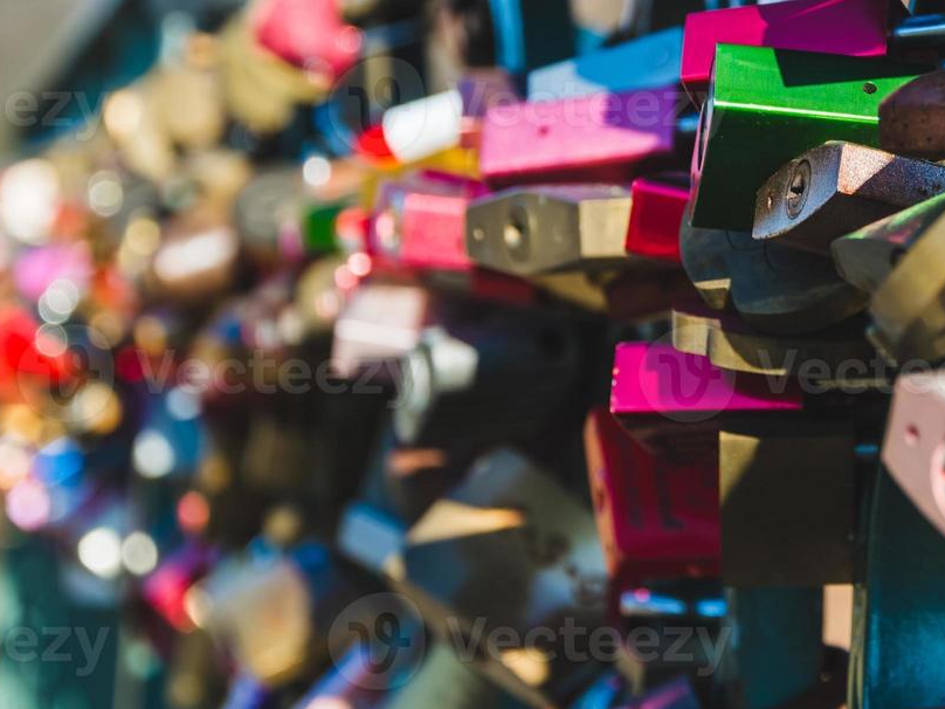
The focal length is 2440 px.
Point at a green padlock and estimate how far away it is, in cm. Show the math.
Pixel: (779, 119)
Opposite edges: (694, 199), (885, 59)
Size in the image = √((885 - 694)² + (199 - 59)²) = 237 px
Actual size ≈ 3.5 cm
Distance from the camera = focal length · actual size / size in the image = 2440 · 3.5 / 237 = 36.0 cm
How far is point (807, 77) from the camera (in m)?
0.361
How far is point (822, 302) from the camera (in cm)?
36.7
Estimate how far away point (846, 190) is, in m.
0.342
